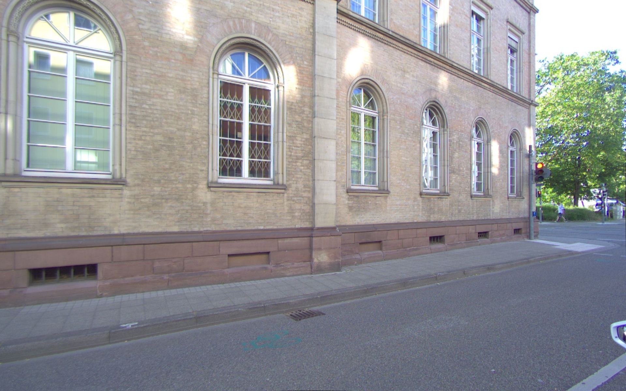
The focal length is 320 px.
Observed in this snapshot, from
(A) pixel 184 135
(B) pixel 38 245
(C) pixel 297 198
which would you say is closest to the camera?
(B) pixel 38 245

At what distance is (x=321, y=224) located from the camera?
7008 mm

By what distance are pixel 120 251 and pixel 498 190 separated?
1315 centimetres

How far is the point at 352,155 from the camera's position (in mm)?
8501

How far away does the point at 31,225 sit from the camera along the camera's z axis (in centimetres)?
475

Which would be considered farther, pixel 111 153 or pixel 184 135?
pixel 184 135

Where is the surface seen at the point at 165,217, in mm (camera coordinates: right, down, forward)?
(-2627, 331, 5624)

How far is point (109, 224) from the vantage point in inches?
204

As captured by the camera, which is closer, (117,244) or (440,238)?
(117,244)

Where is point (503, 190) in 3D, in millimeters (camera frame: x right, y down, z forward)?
(7777, -302, 13265)

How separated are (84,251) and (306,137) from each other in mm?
4425

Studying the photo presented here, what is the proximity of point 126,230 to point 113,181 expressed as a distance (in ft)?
2.60

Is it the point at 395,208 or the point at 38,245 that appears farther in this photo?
the point at 395,208

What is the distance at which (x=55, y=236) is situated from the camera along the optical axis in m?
4.86

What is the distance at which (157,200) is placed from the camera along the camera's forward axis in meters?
5.56

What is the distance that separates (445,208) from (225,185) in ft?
24.6

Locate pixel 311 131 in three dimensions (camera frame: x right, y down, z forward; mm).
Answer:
(-90, -1384, 6998)

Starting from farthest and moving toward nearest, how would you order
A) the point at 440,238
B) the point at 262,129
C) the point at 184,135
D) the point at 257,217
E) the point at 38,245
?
the point at 440,238 → the point at 262,129 → the point at 257,217 → the point at 184,135 → the point at 38,245

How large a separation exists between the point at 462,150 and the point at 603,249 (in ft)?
19.3

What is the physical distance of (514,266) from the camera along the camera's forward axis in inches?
329

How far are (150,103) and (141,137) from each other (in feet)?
1.96

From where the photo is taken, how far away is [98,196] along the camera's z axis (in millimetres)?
5132

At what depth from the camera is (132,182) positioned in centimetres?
537
